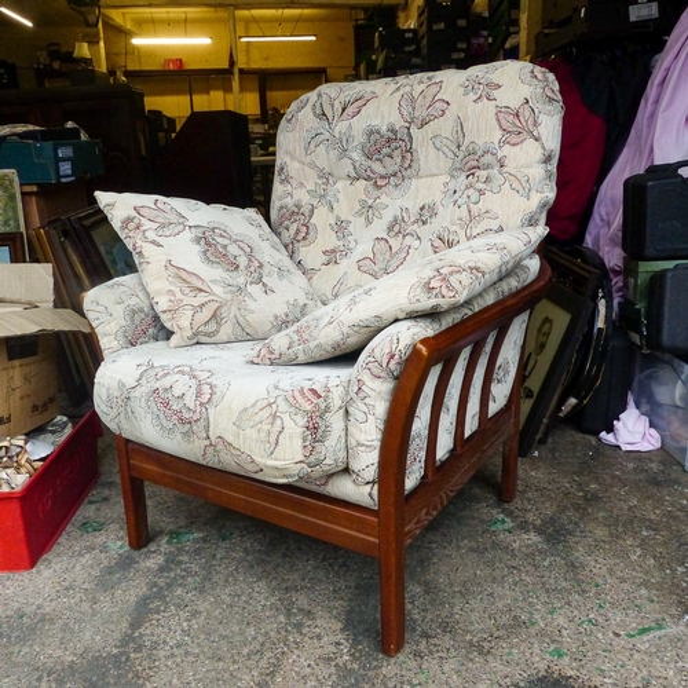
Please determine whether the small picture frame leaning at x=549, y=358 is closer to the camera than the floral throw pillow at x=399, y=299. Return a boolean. false
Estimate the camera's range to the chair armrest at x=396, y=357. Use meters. 1.477 m
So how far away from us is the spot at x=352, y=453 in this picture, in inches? 60.9 in
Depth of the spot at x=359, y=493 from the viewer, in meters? 1.560 m
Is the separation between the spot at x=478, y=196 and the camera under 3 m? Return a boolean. true
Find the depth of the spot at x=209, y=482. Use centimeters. 174.6 cm
